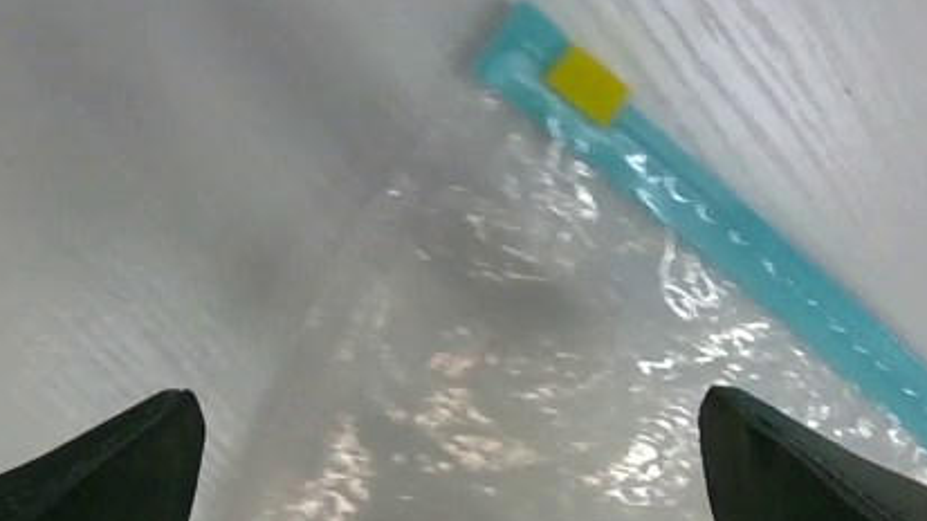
1. Would the strip seen at (x=768, y=259) remain out ahead of the end effector after it moves 26 mm forward? Reply YES or NO.
YES
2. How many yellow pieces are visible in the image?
There is one yellow piece visible.
3. State whether the strip seen at (x=768, y=259) appears left or right of the gripper.
right
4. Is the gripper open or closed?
The gripper is open.
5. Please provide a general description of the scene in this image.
A clear, shiny plastic item resembling a zip bag lies on a pale surface with a faint streaked texture. A teal band with a small yellow piece near its end runs along one edge of the plastic. Two dark gripper fingers are visible at the lower left and lower right of the view.
